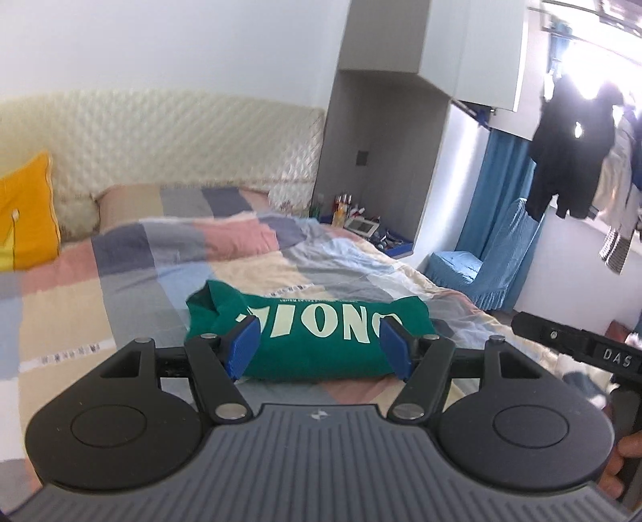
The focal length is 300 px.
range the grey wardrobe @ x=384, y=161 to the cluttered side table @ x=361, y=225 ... 40.6 centimeters
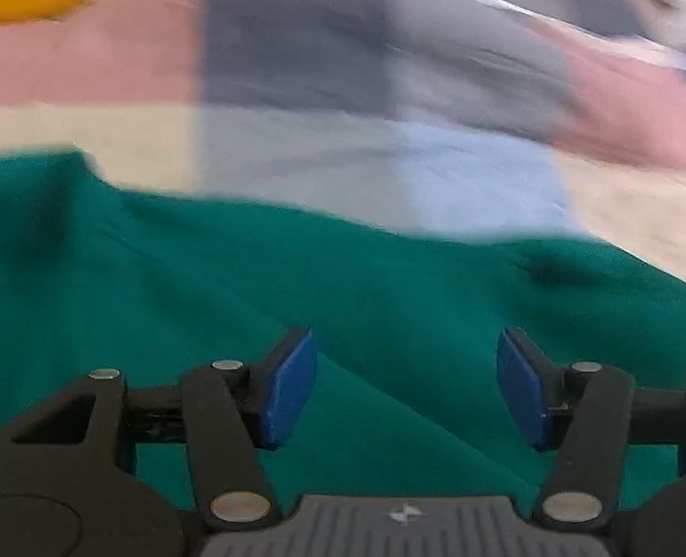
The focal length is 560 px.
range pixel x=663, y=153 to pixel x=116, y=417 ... 57.8 centimeters
